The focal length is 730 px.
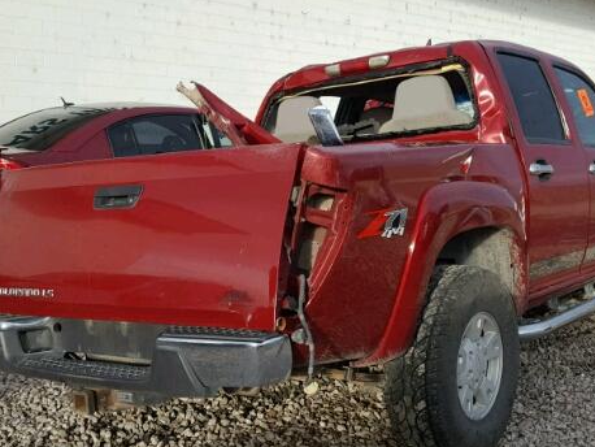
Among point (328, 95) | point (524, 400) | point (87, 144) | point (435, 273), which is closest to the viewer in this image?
point (435, 273)

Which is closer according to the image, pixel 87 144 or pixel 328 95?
pixel 328 95

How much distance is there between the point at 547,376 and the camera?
4.33m

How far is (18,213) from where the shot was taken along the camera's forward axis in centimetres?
311

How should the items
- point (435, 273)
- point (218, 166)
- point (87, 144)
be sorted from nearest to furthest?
point (218, 166), point (435, 273), point (87, 144)

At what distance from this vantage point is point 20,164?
589cm

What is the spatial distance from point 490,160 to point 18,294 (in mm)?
2193

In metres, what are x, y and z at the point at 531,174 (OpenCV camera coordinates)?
(1.22, -0.25, 3.78)

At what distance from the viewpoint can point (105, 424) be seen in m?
3.75

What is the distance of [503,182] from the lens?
354 cm

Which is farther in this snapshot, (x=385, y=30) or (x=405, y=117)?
(x=385, y=30)

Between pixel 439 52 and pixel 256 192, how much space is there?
74.8 inches

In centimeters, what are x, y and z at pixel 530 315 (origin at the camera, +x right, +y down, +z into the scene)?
(157, 62, 486)

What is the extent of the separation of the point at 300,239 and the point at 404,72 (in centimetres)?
188

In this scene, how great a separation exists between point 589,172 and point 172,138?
3.99 metres

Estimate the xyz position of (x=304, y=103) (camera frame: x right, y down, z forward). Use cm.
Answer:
(4, -73, 448)

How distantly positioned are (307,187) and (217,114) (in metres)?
0.75

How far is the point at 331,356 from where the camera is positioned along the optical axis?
2.63 metres

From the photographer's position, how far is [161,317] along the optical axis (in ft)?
8.78

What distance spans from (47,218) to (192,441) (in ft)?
4.22

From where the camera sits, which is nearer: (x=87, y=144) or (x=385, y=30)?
(x=87, y=144)

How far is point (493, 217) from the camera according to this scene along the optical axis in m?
3.36

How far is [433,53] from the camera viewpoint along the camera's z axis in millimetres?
3994
